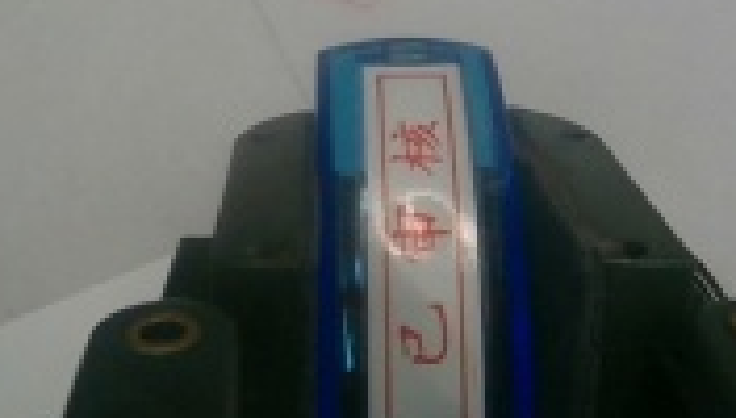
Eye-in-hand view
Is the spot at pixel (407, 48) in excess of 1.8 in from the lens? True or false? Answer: True.
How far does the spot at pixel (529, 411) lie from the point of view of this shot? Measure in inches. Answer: Around 3.4 in.
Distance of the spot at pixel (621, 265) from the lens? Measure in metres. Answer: Around 0.075 m.
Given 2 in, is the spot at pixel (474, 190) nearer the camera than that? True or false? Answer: False.
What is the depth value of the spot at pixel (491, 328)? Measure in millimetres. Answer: Around 87 mm.
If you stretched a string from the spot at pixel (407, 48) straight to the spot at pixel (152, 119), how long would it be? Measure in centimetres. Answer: Around 11.8 cm.
